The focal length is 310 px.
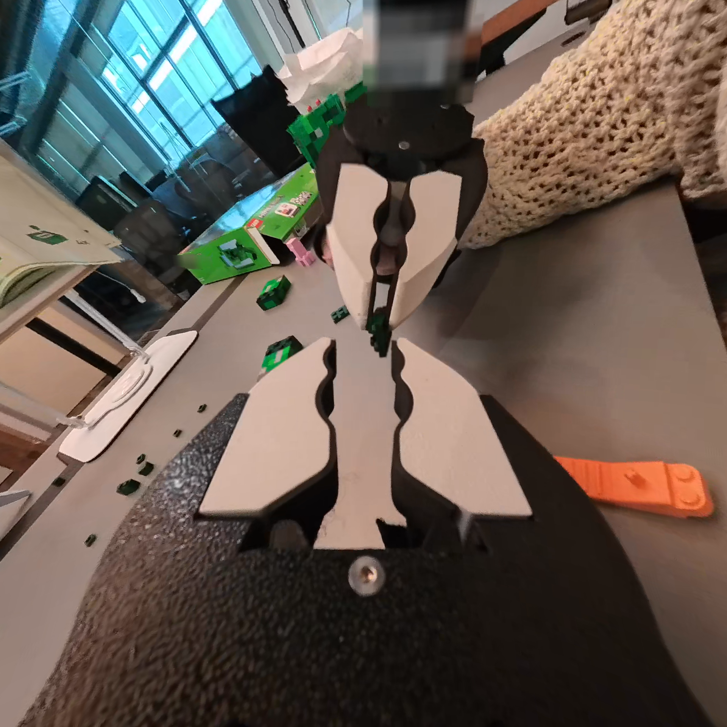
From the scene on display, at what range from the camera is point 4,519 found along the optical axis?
1.295 feet

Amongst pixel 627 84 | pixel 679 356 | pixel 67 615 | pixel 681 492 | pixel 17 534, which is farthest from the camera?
pixel 17 534

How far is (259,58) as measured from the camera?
3.44m

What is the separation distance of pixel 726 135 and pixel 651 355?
9.1cm

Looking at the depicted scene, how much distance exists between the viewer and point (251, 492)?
66 millimetres

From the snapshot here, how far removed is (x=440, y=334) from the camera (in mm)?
228

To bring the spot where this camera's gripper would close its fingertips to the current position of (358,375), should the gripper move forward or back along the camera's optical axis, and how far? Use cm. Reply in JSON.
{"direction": "forward", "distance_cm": 10.0}

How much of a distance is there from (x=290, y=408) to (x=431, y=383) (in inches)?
1.77

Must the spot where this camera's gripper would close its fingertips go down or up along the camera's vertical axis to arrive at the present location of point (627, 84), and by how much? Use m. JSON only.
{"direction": "up", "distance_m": 0.168}

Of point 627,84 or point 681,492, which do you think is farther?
point 627,84

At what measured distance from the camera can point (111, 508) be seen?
0.963 feet

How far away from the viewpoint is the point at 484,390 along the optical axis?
0.592 ft

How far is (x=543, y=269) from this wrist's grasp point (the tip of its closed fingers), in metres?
0.16

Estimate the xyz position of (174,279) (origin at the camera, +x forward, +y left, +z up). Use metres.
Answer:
(2.703, 1.676, 0.747)

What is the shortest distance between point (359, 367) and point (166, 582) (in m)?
0.20

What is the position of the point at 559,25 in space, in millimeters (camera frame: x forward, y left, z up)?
(2172, -1398, 2406)

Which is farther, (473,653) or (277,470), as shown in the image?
(277,470)

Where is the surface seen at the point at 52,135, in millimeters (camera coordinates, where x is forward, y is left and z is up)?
(4370, 4451, 3268)

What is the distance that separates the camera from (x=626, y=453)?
12.9 centimetres

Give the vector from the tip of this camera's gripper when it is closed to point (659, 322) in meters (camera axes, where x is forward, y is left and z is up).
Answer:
(0.013, -0.152, 0.012)

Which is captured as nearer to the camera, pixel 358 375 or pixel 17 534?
pixel 358 375

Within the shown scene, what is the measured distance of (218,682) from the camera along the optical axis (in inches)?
1.54

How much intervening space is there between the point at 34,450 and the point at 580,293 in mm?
2710

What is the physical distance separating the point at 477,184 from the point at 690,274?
12.6 cm

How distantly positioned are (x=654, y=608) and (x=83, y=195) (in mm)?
6119

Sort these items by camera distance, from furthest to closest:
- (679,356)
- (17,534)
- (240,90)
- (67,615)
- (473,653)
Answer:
(240,90), (17,534), (67,615), (679,356), (473,653)

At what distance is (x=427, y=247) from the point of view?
14.6cm
